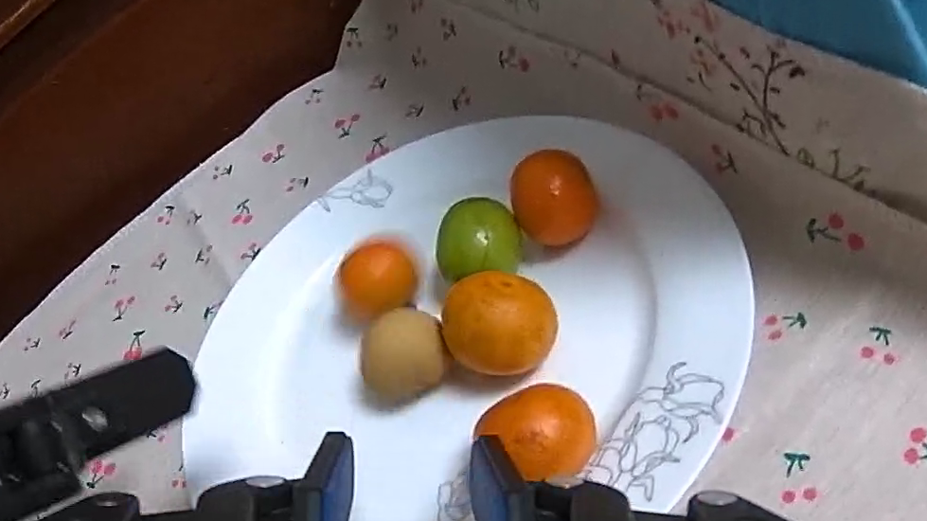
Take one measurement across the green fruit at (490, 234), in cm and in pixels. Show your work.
True size ≈ 2.8 cm
Edges: (436, 244), (520, 230)
Size in pixels = √((520 - 436)² + (244 - 230)²) = 85 px
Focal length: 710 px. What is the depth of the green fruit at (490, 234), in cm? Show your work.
Depth = focal length · true size / size in pixels = 710 · 2.8 / 85 = 23.4 cm
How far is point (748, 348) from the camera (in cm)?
17.5
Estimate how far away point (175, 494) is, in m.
0.262
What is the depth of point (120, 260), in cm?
38.6
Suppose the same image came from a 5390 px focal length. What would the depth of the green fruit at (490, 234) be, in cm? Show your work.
Depth = focal length · true size / size in pixels = 5390 · 2.8 / 85 = 177.6 cm
